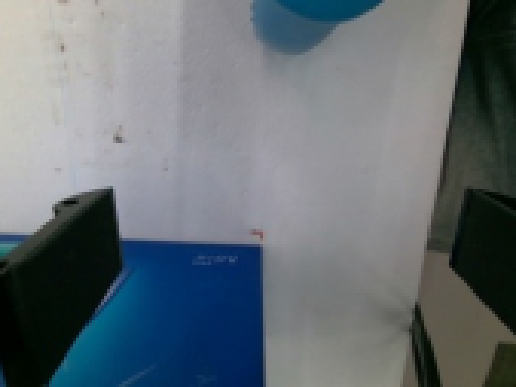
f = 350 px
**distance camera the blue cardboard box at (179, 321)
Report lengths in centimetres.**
Roughly 19.7cm.

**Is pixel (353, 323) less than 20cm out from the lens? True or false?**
False.

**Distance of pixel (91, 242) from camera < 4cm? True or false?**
False.

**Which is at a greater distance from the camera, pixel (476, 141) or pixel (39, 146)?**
Pixel (476, 141).

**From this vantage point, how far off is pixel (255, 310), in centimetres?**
Roughly 21.1cm.

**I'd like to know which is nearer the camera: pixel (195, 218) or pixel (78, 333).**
Pixel (78, 333).

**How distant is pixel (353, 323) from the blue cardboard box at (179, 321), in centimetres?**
Roughly 18.8cm.

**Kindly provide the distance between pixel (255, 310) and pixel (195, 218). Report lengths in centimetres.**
Roughly 10.8cm.

